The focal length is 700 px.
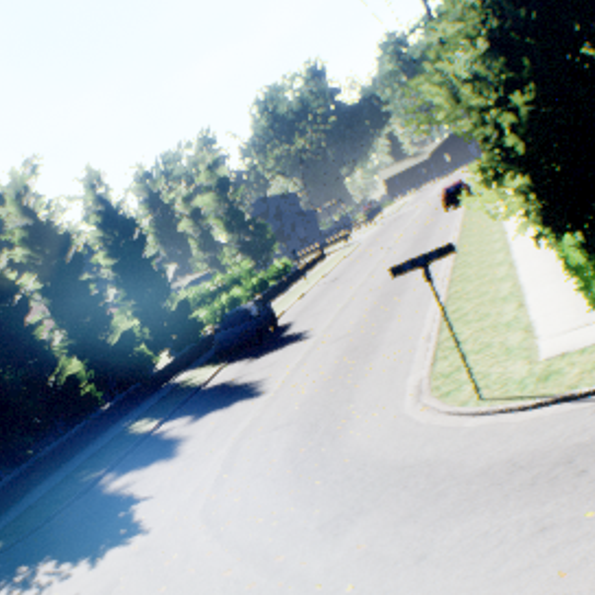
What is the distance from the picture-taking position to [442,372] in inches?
554

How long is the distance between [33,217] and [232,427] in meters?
15.3

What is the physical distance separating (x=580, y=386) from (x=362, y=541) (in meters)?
4.06

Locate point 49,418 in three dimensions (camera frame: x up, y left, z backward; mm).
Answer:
(-4347, 8861, -23517)

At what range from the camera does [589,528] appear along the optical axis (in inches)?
282

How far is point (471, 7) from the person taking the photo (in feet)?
32.7

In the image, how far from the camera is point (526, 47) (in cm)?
944

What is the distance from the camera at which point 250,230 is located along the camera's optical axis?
79735mm

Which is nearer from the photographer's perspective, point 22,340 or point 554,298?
point 554,298

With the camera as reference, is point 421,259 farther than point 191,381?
No

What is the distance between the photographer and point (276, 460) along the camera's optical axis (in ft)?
42.9

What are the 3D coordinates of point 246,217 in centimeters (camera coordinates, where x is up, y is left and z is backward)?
(868, 640, -8188)

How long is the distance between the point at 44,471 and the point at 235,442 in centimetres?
850

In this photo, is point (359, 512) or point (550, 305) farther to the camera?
point (550, 305)

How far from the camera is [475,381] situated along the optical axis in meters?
12.7

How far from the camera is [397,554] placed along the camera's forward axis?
7950mm

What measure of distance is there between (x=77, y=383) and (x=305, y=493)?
15487 millimetres

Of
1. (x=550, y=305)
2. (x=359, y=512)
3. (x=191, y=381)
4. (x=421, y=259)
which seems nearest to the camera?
(x=359, y=512)

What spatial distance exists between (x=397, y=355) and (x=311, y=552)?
30.2ft

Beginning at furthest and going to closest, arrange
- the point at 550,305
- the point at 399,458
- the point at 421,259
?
the point at 550,305 > the point at 421,259 > the point at 399,458

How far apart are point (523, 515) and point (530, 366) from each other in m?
4.87

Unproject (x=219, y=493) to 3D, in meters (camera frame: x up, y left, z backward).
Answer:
(-3.62, 1.44, -12.50)

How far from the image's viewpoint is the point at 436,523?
27.3 ft
